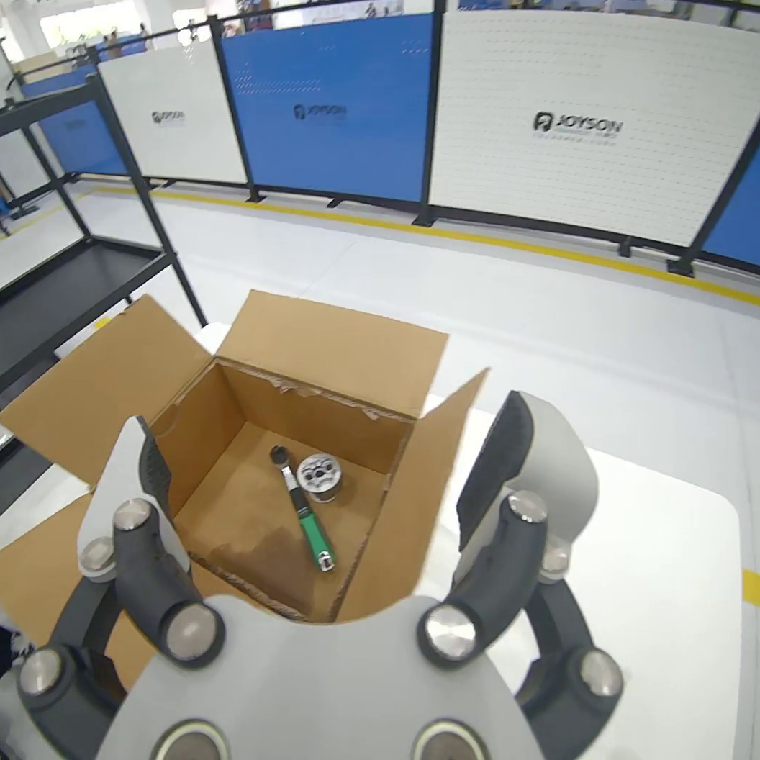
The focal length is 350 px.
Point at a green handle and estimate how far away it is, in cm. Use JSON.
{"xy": [308, 514], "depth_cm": 47.3}
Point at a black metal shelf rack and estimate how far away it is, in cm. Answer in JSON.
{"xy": [30, 286], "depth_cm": 80.4}
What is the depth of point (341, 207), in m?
2.529
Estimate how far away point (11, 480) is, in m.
0.859
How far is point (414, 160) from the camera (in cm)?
202.4
